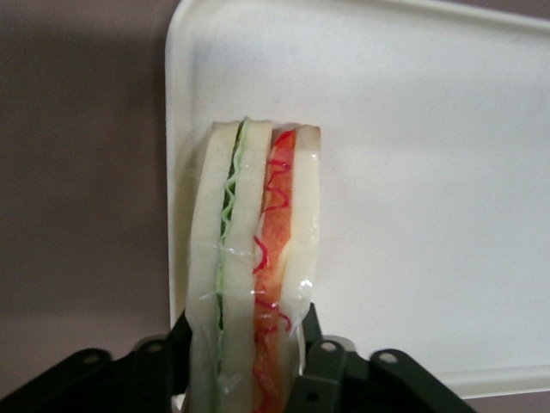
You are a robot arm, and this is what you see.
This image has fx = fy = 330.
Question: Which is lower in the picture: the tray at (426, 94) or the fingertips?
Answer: the fingertips

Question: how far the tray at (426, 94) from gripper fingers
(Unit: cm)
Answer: 14.3 centimetres

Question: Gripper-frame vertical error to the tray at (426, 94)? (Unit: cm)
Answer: up by 11.0 centimetres

